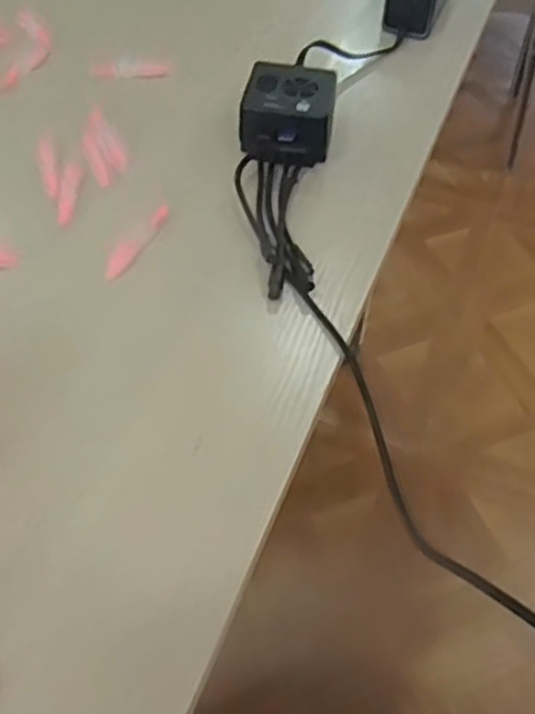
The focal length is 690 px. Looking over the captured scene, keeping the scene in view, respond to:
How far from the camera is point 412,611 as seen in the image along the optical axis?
3.445 ft

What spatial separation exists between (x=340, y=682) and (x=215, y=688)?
17.9 cm

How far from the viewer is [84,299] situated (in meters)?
0.489

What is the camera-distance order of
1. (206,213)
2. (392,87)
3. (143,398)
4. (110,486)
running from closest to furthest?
(110,486) → (143,398) → (206,213) → (392,87)

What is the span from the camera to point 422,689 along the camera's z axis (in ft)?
3.222

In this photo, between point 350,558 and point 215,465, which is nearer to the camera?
point 215,465

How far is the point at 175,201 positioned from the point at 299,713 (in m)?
0.742

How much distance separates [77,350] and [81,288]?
0.179 feet

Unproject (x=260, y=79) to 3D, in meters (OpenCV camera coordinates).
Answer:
(-0.005, -0.233, 0.588)

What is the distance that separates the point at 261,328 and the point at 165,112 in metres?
0.272

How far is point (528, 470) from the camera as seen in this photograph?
4.034 feet

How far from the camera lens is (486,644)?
1.050 meters

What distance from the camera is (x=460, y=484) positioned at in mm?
1183

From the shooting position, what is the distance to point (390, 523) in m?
1.136

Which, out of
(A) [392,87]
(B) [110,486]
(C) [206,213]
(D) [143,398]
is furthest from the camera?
(A) [392,87]

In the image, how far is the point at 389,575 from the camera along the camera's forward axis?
1.079 metres

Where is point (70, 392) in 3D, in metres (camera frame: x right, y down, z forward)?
(-0.123, 0.022, 0.437)

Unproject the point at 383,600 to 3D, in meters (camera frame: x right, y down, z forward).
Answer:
(0.180, 0.376, 1.052)

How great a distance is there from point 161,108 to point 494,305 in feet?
3.404

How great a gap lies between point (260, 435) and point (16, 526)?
14.4 cm

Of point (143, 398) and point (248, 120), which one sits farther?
point (248, 120)

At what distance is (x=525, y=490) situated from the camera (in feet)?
3.971

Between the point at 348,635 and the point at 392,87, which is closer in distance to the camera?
the point at 392,87
